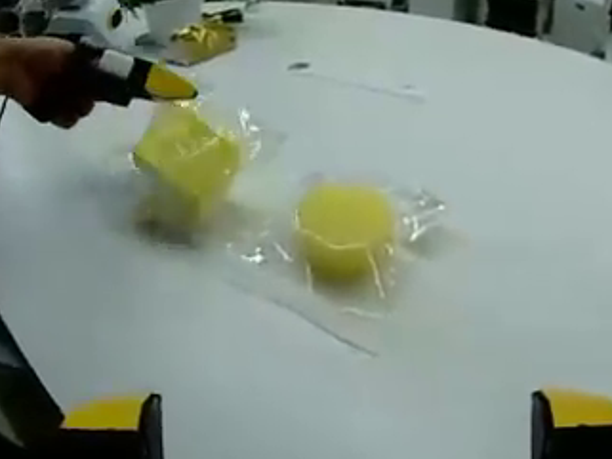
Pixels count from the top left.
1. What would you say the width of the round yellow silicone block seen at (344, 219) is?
7.4 cm
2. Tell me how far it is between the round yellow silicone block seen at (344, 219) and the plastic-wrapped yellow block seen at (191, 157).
14.9 cm
